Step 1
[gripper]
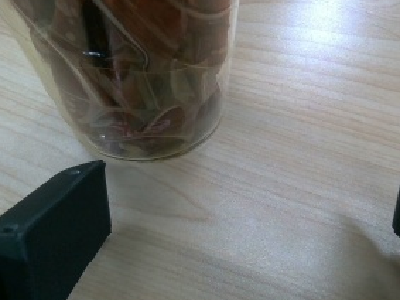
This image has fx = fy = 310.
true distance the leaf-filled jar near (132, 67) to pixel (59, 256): 4.5cm
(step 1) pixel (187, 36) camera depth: 7.5cm
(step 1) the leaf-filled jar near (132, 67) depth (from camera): 7.6cm
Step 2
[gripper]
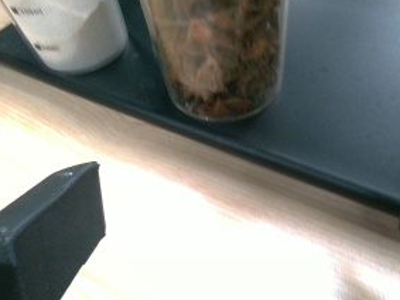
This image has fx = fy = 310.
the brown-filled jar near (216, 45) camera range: 12.7cm
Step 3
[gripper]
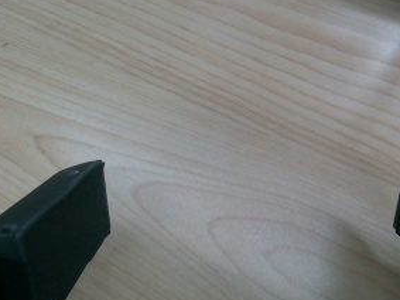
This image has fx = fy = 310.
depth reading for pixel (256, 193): 11.2cm
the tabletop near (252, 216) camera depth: 10.8cm
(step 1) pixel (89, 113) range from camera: 9.2cm
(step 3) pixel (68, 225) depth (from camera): 6.9cm
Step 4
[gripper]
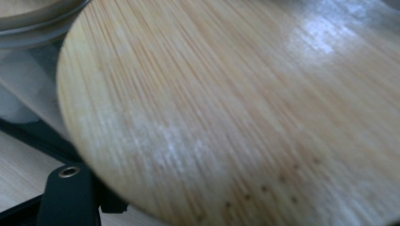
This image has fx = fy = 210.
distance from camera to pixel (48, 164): 20.2cm
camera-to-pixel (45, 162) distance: 20.3cm
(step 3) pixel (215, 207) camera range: 10.9cm
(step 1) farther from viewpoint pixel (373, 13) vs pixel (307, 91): pixel (373, 13)
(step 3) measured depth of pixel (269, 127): 12.7cm
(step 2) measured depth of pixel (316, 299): 11.1cm
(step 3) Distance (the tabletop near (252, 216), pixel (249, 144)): 3.0cm
